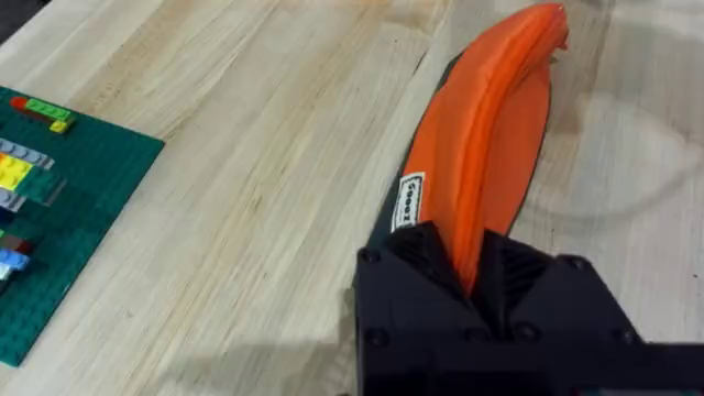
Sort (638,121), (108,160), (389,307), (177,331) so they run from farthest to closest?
(638,121) → (108,160) → (177,331) → (389,307)

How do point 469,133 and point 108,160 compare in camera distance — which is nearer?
point 469,133

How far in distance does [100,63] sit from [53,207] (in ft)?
0.420

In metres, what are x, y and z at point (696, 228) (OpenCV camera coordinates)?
(0.238, 0.018, 0.273)

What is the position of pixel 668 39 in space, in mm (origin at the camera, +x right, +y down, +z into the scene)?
(277, -141, 347)

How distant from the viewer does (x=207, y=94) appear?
311 mm

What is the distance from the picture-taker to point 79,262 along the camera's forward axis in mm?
251

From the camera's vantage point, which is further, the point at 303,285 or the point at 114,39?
the point at 114,39

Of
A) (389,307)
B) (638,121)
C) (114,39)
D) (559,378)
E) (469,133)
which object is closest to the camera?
(559,378)

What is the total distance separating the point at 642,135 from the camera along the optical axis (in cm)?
30.4

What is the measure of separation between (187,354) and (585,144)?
30.8 centimetres

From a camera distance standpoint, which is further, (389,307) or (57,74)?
(57,74)

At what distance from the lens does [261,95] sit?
0.311 m

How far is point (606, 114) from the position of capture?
311 millimetres

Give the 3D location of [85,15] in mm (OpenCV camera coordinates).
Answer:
(-225, -159, 342)

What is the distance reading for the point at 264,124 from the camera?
0.300 m

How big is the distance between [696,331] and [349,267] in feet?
0.707

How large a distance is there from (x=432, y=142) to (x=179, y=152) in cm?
18.5

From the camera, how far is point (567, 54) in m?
0.337

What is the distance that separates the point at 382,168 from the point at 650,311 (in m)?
0.192

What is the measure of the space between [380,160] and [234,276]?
5.02 inches

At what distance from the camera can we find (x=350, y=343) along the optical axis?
0.778 ft

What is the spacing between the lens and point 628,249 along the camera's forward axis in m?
0.266
